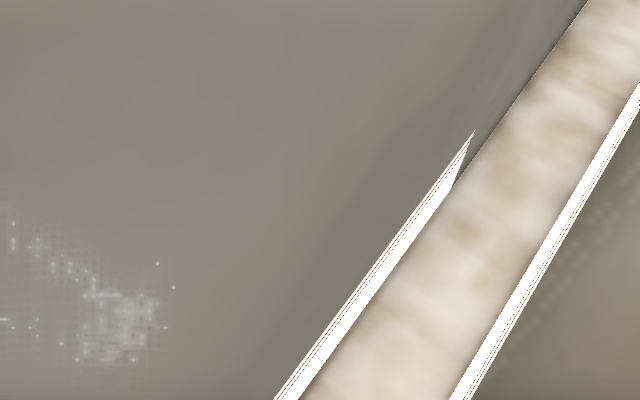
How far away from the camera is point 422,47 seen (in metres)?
0.20

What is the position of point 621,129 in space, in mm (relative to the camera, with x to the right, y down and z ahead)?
(303, -71, 516)

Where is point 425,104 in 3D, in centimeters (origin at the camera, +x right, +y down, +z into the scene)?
(5.4, -4.9, 26.2)

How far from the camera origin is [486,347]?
454 mm

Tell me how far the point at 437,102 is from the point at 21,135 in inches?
9.42

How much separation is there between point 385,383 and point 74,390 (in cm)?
39.8

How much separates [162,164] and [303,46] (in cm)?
4.7

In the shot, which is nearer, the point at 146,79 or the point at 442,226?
the point at 146,79

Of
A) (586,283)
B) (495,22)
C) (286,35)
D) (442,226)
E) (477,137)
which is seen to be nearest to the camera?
(286,35)

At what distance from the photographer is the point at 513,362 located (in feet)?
0.99

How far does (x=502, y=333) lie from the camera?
416 millimetres

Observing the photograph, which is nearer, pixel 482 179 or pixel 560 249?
pixel 560 249

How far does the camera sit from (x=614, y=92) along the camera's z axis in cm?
63.9

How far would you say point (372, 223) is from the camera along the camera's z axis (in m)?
0.32

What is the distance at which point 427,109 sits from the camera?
0.27 metres

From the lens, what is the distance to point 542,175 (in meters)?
0.58

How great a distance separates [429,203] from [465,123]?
108 mm

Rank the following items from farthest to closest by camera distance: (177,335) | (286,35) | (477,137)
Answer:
(477,137) → (177,335) → (286,35)

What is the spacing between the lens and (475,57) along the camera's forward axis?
300 millimetres

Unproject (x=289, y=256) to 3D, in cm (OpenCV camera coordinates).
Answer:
(-1.3, 2.3, 21.1)

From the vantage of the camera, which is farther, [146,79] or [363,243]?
[363,243]

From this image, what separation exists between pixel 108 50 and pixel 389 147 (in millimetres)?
184

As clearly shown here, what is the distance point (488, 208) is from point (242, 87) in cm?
49.8
